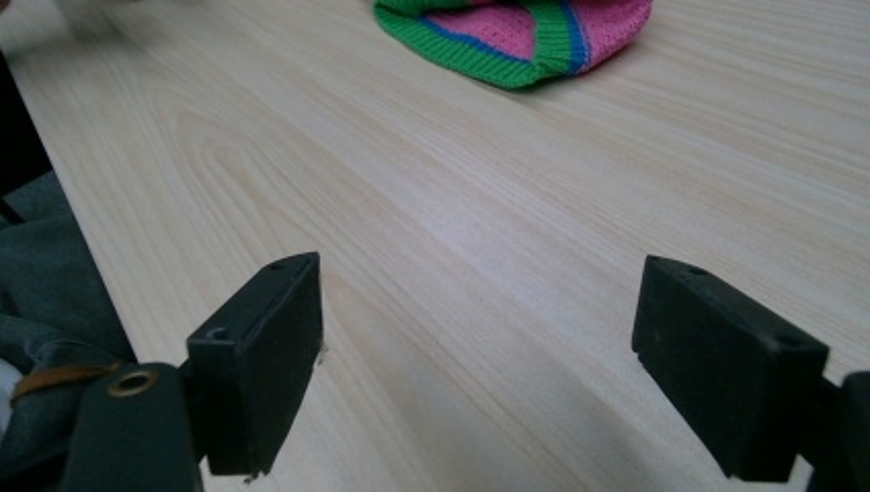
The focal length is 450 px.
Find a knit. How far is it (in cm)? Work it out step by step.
Pixel: (516, 44)
Endpoints: (405, 44), (626, 44)
Span in the image = 626 - 405 = 221 px
Real span ≈ 11.5 cm
Distance = focal length × real span / span in the image = 450 × 11.5 / 221 = 23.4 cm
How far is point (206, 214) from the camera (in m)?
0.20
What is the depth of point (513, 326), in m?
0.14
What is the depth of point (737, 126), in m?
0.17
